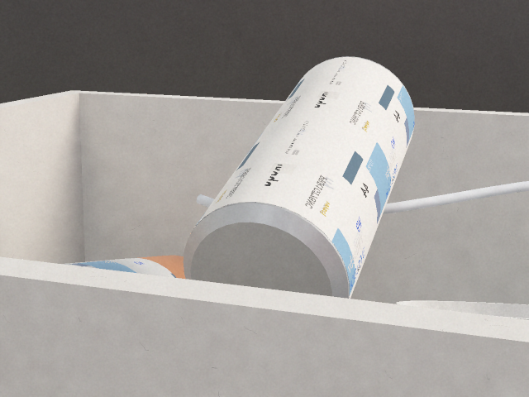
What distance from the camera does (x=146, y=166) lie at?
487 mm

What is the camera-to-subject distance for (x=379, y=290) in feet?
1.504

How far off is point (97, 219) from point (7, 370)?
12.88 inches

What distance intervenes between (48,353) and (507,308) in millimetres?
245

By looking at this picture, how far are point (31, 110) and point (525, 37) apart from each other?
0.775 m

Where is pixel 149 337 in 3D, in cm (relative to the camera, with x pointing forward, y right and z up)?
(16.8, -2.2, -2.6)

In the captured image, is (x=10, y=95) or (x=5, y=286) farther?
(x=10, y=95)

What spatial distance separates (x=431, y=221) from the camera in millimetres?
442

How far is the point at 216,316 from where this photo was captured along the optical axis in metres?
0.163

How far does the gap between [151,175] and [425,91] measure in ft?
2.063

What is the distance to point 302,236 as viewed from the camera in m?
0.261

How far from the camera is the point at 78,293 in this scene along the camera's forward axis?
17.1cm

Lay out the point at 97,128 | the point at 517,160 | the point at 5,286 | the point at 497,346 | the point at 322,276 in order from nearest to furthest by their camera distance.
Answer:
the point at 497,346 < the point at 5,286 < the point at 322,276 < the point at 517,160 < the point at 97,128

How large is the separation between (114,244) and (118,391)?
33.6 centimetres

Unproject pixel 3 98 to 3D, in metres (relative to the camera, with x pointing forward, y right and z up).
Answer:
(0.912, -0.264, 0.101)

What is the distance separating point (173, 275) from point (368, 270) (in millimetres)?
102

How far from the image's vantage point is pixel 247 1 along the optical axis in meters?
0.967

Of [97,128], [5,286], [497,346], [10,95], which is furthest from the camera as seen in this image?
[10,95]

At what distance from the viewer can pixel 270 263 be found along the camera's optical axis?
26.7cm

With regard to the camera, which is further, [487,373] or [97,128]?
[97,128]

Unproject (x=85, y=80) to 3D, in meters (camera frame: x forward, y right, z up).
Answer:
(0.933, -0.185, 0.122)

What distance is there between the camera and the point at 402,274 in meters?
0.453

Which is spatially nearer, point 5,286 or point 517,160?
point 5,286
